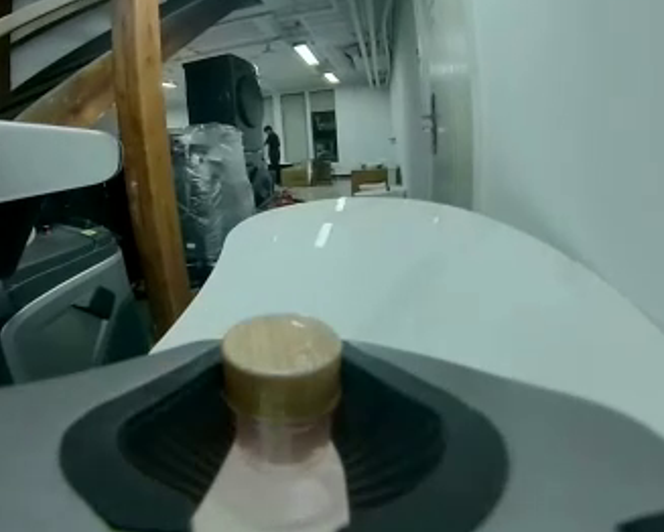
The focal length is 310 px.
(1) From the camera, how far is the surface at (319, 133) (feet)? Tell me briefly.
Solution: It's 12.2 ft away.
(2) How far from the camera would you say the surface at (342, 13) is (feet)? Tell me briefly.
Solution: I'd say 7.4 ft.
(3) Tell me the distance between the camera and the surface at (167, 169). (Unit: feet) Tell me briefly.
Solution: That's 3.4 ft.
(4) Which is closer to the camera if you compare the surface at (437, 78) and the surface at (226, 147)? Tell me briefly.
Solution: That would be the surface at (437, 78).
